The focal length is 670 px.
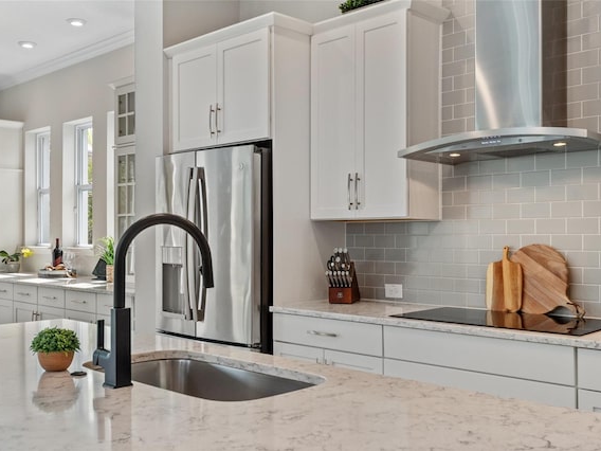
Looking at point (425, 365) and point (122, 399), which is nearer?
point (122, 399)

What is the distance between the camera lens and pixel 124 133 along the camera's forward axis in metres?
5.60

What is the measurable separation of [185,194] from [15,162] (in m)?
4.68

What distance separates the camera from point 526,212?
3254 millimetres

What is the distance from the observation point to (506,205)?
10.9 feet

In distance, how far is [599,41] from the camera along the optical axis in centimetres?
303

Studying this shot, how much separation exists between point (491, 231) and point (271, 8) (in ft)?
7.15

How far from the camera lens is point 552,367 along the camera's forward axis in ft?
8.23

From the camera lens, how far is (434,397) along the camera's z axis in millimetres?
1515

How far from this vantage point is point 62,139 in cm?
707

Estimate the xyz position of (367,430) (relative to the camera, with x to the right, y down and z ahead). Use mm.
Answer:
(126, 383, 1264)

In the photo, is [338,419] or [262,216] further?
[262,216]

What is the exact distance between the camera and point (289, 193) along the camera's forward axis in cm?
372

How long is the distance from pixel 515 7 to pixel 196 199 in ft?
6.41

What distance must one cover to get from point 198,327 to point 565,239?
2.02 metres

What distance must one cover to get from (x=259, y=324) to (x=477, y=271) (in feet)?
3.86

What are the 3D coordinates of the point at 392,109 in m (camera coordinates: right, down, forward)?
(0.47, -0.59, 3.44)

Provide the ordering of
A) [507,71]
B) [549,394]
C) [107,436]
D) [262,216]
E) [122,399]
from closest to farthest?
[107,436], [122,399], [549,394], [507,71], [262,216]

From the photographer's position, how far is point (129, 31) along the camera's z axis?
6166mm

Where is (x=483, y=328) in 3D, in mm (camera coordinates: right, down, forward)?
(735, 416, 2720)

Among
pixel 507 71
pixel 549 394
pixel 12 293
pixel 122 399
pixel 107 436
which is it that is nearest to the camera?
pixel 107 436

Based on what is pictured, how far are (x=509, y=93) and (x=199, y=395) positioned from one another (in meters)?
1.93

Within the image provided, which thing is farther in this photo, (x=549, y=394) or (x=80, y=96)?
(x=80, y=96)
